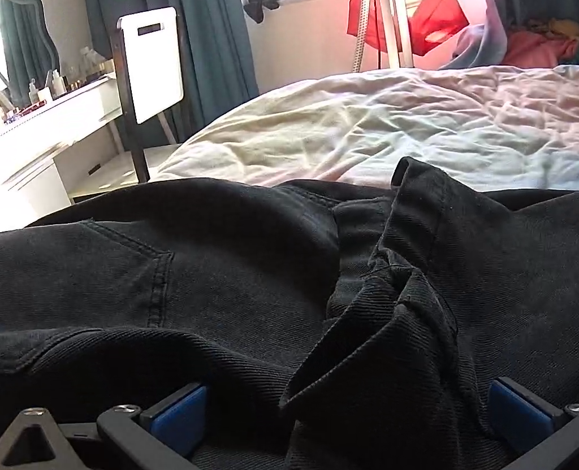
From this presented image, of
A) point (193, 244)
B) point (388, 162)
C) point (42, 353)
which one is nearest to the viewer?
point (42, 353)

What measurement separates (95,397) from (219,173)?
343 mm

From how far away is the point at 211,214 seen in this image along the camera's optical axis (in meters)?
0.280

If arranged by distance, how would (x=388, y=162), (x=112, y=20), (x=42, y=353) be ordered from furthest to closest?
(x=112, y=20) > (x=388, y=162) > (x=42, y=353)

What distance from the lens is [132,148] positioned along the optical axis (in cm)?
127.2

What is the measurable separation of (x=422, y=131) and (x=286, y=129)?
0.547ft

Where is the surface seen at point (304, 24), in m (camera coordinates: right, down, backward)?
(0.036, -0.902, -1.637)

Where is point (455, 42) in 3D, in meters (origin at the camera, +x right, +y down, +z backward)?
(0.541, -0.681, -1.264)

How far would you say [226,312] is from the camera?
226 mm

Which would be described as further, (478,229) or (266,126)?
(266,126)

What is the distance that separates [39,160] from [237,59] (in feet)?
3.132

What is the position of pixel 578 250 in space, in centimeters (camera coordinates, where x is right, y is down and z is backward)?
(15.6, 0.5, -19.0)

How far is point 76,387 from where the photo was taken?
0.477 feet

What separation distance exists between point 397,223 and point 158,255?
0.499 ft

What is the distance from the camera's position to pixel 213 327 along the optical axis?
0.218m

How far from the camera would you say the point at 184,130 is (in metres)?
1.812

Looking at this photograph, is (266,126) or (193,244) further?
(266,126)

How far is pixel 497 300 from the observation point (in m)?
0.184

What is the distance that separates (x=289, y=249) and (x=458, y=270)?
10.1cm

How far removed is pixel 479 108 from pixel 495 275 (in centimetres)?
40.5

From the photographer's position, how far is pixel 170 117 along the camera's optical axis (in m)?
1.812

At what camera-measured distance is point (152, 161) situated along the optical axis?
1439 millimetres

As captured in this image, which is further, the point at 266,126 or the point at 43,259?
the point at 266,126
